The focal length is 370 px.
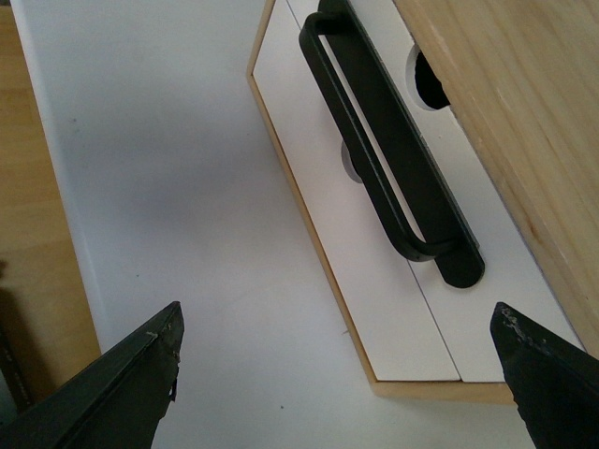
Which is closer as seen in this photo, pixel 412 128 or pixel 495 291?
pixel 495 291

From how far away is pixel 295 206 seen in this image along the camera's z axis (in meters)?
0.37

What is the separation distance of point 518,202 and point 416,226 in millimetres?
54

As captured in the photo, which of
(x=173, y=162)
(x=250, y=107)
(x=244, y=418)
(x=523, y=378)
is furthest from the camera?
(x=250, y=107)

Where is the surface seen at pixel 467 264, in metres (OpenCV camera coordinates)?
(0.088, 0.018, 0.194)

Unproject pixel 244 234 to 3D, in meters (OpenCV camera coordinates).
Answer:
(-0.050, 0.005, 0.338)

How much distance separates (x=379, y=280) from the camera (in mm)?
275

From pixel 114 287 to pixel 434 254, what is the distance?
0.773 ft

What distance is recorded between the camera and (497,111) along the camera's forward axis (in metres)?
0.18

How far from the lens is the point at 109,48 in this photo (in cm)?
36.6

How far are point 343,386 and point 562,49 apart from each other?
28.8 centimetres

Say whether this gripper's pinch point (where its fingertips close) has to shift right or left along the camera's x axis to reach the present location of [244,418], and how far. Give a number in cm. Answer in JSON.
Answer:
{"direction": "left", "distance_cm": 5.0}

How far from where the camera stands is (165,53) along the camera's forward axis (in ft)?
1.26

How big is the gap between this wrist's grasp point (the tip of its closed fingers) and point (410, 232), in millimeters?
103

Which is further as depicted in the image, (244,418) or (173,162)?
(173,162)

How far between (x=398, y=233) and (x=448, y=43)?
98 millimetres

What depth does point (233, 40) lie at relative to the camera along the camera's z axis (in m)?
0.42

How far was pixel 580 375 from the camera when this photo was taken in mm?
72

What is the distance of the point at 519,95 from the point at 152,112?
0.31 m

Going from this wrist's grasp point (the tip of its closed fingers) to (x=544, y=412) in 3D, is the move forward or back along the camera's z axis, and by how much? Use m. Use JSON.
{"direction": "back", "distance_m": 0.019}

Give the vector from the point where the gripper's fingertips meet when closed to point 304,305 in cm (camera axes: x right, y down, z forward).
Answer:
(-0.4, 4.6, 23.1)

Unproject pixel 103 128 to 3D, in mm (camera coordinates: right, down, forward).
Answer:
(-177, -90, 332)

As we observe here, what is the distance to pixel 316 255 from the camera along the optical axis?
0.35 meters

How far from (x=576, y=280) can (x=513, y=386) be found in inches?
3.56

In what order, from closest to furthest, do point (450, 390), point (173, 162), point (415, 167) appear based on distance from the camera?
point (415, 167) → point (450, 390) → point (173, 162)

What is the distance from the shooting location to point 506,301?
0.18 metres
